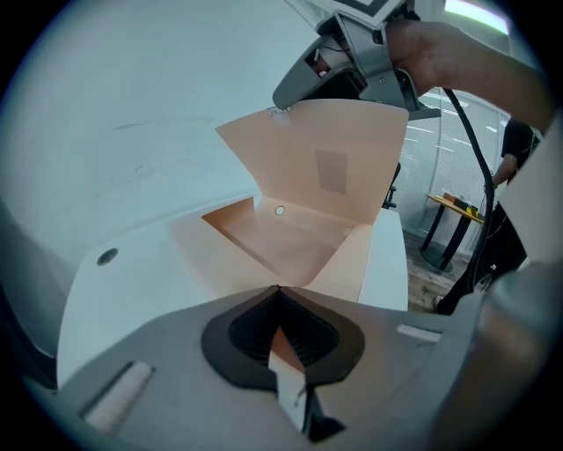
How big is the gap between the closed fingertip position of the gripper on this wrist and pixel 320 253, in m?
0.140

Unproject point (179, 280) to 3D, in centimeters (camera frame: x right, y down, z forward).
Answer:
(-16.6, 9.4, 17.4)

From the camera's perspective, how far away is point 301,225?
1.023 feet

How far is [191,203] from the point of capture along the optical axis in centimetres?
42.5

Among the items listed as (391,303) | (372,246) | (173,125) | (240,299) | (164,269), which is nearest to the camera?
(240,299)

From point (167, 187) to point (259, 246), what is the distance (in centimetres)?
37.6

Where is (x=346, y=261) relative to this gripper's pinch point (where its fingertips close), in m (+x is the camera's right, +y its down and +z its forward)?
(0.070, -0.007, 0.037)

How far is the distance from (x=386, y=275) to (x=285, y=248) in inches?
7.34

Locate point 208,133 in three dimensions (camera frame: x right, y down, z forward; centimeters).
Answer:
(-26.0, -32.2, 39.0)

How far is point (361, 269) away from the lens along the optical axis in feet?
0.427

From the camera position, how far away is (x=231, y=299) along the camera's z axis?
0.275 ft

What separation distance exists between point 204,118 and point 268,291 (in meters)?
0.556

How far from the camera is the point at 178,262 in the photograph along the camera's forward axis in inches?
8.18

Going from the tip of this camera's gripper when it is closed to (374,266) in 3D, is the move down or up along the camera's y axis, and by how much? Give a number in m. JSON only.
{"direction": "down", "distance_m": 0.025}

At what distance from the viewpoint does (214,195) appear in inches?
19.16

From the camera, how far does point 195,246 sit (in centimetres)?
15.3

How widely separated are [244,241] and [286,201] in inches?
6.67

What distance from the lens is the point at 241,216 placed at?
351 mm

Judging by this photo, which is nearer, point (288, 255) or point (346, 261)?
point (346, 261)

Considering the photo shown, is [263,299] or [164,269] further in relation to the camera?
[164,269]

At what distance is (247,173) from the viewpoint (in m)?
0.580

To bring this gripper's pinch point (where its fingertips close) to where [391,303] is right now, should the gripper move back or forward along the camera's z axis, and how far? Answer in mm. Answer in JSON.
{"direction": "forward", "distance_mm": 26}

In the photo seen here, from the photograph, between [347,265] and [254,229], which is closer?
[347,265]

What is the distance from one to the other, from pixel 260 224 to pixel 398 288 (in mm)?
309

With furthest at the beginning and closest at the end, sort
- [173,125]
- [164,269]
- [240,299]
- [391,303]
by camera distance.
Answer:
1. [173,125]
2. [164,269]
3. [391,303]
4. [240,299]

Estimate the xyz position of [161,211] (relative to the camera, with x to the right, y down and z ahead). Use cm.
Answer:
(-39.4, -3.6, 34.9)

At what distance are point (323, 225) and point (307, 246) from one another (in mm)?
75
